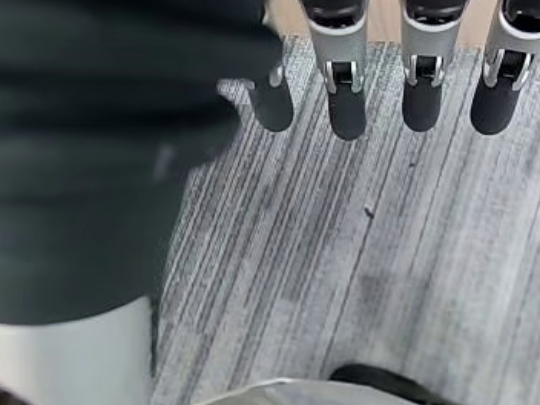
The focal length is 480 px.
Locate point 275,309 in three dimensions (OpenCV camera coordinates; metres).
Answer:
(0.006, 0.123, 0.555)

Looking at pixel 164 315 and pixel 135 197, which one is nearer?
pixel 135 197

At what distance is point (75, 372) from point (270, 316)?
19.61 inches

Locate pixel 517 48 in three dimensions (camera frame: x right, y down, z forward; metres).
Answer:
(0.070, -0.043, 0.134)

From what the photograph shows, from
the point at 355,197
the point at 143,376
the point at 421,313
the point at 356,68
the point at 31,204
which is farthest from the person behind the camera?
the point at 355,197

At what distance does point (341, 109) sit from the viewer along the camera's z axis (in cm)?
17.8

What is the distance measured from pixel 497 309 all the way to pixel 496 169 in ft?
0.515

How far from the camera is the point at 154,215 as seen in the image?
0.211 feet

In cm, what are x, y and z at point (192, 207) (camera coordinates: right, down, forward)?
(-9.5, 0.8, 61.8)

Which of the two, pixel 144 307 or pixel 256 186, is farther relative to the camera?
pixel 256 186

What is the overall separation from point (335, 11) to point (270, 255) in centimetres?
46.1

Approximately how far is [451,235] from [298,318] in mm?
197

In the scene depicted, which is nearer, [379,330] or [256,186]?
[379,330]

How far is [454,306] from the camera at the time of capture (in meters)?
0.502

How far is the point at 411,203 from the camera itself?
1.788 ft

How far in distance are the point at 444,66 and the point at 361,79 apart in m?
0.027

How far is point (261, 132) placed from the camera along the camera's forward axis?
618mm

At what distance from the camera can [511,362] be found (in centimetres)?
47.2

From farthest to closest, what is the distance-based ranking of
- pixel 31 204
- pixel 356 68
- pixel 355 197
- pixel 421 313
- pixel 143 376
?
pixel 355 197
pixel 421 313
pixel 356 68
pixel 143 376
pixel 31 204

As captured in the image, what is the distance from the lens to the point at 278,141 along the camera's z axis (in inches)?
24.00

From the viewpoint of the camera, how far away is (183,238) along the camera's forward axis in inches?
24.03

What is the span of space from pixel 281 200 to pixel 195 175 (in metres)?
0.116

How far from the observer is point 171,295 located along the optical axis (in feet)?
1.950
